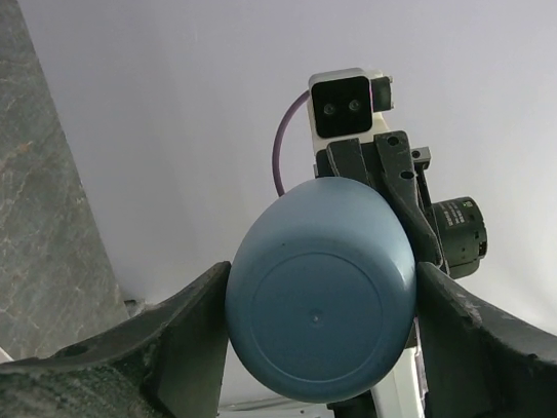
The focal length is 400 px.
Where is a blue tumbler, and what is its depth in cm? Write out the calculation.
Pixel: (320, 292)
Opposite edges: (227, 290), (414, 290)
Apparent size = 414 - 227 = 187 px
True size ≈ 5.3 cm
Distance = focal length · true size / apparent size = 400 · 5.3 / 187 = 11.3 cm
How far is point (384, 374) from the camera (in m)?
0.11
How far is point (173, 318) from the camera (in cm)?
9.1
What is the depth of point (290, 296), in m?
0.11
